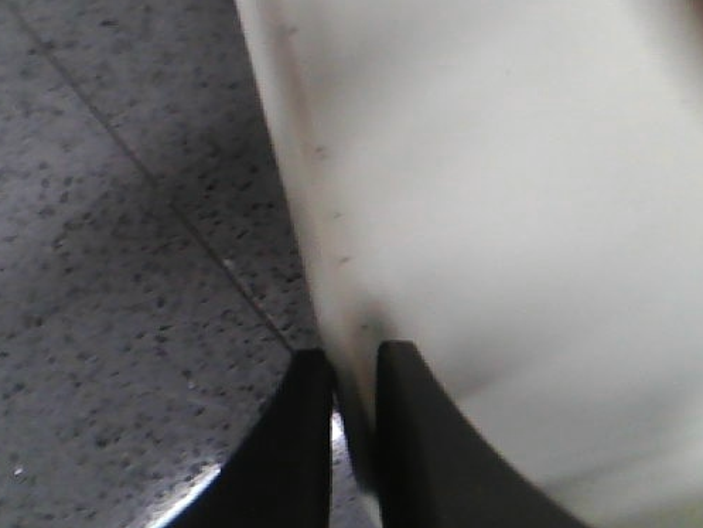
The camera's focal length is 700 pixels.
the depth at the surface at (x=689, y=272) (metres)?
around 0.139 m
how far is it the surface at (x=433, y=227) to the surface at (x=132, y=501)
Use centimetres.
around 12.7 cm
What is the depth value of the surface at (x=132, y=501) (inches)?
around 8.0 in
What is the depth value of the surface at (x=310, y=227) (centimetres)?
around 13.6 cm
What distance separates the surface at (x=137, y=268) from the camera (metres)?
around 0.203 m
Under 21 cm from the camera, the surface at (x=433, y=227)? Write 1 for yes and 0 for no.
1
